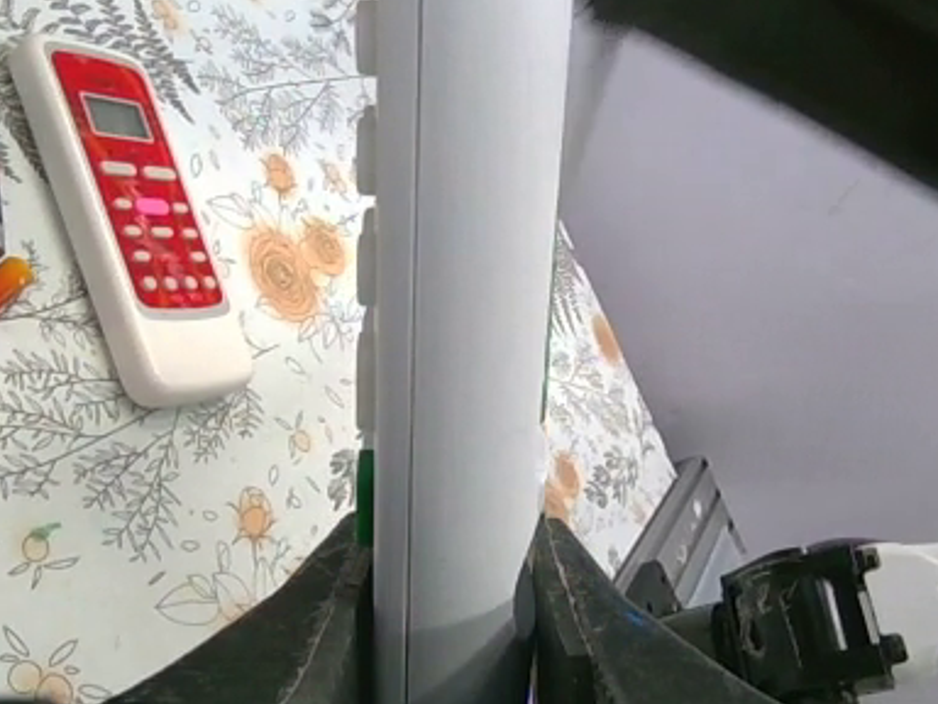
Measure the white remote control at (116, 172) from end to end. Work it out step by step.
Real size: about 13.2 cm
Edges: (71, 43), (197, 400)
Size in the image = sqrt((197 - 71)^2 + (400 - 43)^2) = 379 px
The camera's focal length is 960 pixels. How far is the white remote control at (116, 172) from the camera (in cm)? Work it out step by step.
Depth = focal length * real size / size in the image = 960 * 13.2 / 379 = 33.4 cm
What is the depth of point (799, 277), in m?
0.738
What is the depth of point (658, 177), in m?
0.756
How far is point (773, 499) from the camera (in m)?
0.798
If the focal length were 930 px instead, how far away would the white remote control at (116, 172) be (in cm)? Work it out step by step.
Depth = focal length * real size / size in the image = 930 * 13.2 / 379 = 32.4 cm
